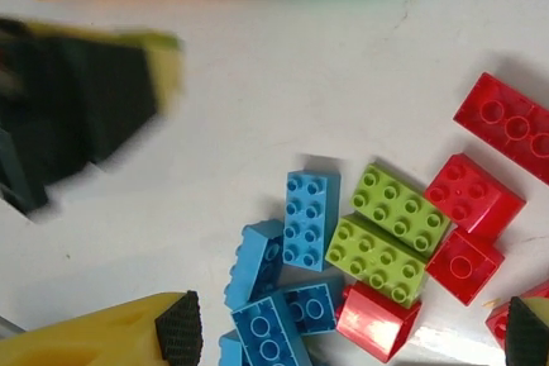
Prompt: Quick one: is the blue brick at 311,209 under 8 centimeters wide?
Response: Yes

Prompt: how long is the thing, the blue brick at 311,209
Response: Taking its longest dimension, the blue brick at 311,209 measures about 6.5 centimeters.

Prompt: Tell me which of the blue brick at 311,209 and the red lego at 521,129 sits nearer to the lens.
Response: The nearer to the camera, of the blue brick at 311,209 and the red lego at 521,129, is the red lego.

